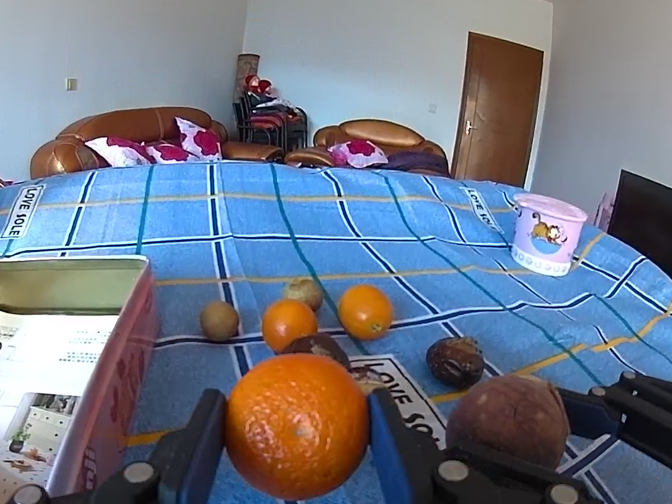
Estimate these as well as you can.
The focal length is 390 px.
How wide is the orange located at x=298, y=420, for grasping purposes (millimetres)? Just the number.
41
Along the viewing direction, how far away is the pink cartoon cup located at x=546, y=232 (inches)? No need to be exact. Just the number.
15
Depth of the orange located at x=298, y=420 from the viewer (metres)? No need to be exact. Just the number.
0.10
